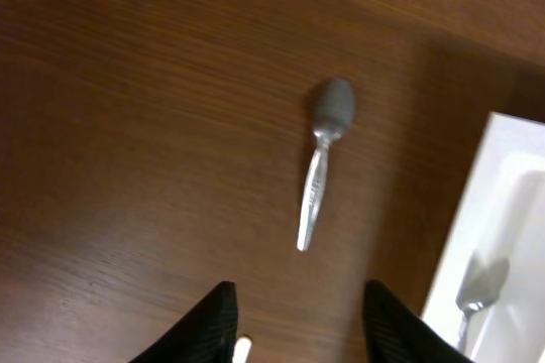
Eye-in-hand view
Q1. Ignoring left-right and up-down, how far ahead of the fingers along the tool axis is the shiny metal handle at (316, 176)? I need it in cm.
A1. Roughly 14.6 cm.

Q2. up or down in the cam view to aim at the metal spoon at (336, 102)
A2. The gripper should go up.

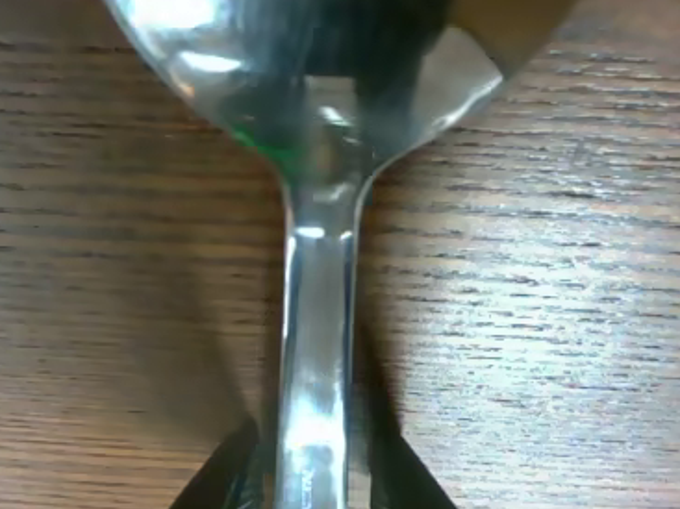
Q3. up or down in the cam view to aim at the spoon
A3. The gripper should go up.

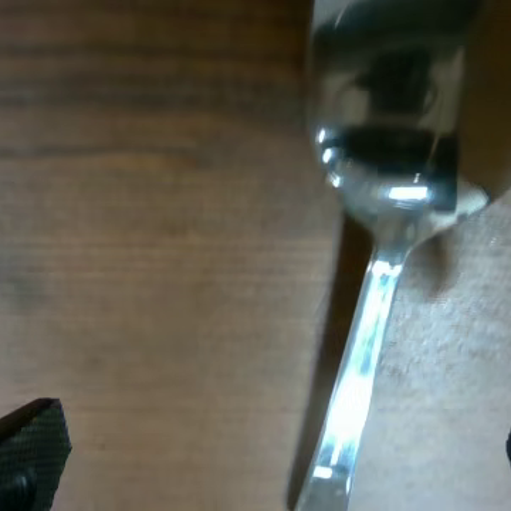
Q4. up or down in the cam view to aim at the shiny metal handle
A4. The gripper should go down.

